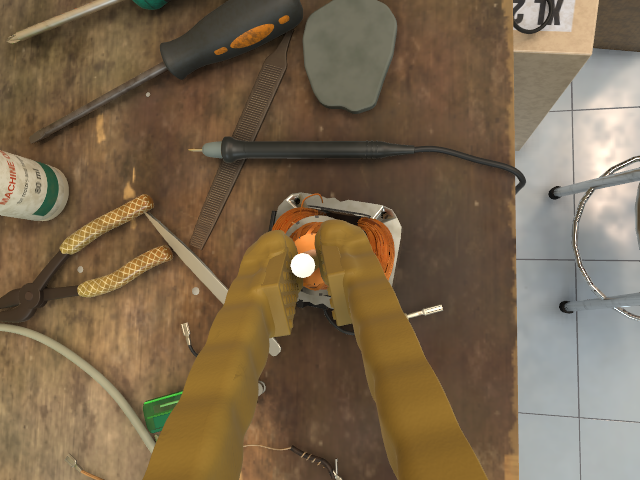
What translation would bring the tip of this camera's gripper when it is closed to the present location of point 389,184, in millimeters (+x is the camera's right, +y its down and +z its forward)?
(48, -43, 123)

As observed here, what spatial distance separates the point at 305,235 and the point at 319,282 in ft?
0.066

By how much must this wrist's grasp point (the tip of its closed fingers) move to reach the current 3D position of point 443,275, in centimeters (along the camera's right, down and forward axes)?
(8.0, 1.5, 11.1)

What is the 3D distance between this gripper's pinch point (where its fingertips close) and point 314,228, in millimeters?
38

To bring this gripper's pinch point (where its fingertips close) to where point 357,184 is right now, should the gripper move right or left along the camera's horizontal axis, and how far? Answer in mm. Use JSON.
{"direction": "right", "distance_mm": 28}

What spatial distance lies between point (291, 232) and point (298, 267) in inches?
2.87

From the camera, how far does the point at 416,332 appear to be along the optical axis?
285 millimetres

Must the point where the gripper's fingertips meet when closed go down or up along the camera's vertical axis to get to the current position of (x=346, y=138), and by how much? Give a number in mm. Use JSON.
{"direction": "up", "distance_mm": 74}

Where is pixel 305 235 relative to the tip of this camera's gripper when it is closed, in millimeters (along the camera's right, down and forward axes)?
(-2, -9, 17)

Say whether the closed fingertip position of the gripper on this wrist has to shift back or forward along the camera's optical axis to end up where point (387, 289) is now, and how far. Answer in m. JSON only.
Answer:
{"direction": "back", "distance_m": 0.051}

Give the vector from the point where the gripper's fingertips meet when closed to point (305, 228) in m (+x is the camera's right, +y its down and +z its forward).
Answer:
(-0.002, -0.012, 0.039)

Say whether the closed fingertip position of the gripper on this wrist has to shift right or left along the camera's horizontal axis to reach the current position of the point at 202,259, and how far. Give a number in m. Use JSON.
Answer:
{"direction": "left", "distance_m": 0.077}

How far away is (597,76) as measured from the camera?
92.7 cm

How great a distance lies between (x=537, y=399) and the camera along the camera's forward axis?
2.962 feet

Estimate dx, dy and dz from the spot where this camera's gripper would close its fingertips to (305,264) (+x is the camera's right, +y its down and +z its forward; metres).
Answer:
(-0.001, 0.001, -0.023)

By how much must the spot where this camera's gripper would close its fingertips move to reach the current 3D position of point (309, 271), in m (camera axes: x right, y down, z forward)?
(0.001, 0.003, -0.023)

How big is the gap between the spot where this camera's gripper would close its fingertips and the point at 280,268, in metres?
0.028

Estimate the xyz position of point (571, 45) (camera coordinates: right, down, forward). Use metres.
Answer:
(0.295, -0.228, 0.545)

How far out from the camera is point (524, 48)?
55.6cm
